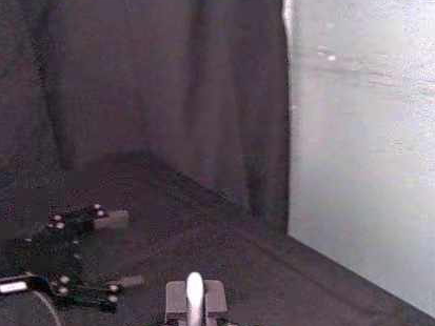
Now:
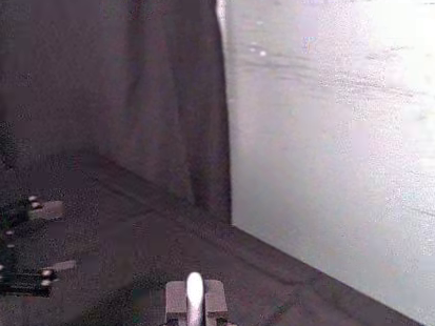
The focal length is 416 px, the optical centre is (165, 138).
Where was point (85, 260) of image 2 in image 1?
[151, 274]
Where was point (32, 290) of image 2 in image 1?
[97, 305]
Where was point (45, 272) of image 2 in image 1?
[113, 288]
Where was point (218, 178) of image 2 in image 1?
[276, 187]
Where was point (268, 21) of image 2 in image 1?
[339, 24]
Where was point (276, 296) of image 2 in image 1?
[357, 325]
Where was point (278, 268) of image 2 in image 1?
[357, 294]
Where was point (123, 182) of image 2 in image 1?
[182, 189]
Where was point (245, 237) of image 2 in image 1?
[317, 256]
